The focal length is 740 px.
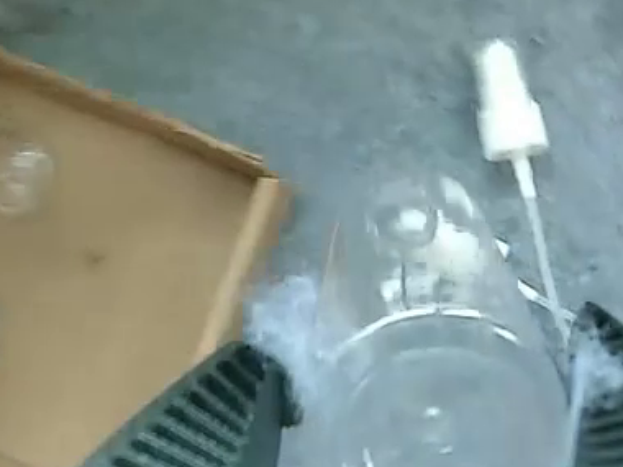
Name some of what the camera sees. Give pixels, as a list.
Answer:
- clear bottle [440, 426]

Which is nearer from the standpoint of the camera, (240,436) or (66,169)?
(240,436)

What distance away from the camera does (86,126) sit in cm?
31.7

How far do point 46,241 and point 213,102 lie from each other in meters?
0.093

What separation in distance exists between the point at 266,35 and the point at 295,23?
0.013 meters

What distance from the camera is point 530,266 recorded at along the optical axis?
279 millimetres

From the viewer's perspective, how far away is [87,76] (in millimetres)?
319

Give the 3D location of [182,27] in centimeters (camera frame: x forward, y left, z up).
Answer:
(31.0, 5.4, 8.6)

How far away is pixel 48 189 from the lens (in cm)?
32.0

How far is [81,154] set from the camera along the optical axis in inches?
12.48

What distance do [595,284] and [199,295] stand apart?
156 millimetres

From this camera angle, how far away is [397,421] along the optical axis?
0.124 metres

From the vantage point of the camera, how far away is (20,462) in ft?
1.034

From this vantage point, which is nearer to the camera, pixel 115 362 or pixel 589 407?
pixel 589 407

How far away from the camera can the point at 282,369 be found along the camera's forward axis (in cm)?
12.1

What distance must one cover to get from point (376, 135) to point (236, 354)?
186mm

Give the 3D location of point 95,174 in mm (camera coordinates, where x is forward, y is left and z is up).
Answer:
(316, 90, 25)

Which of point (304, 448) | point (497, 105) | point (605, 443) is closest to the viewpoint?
point (605, 443)
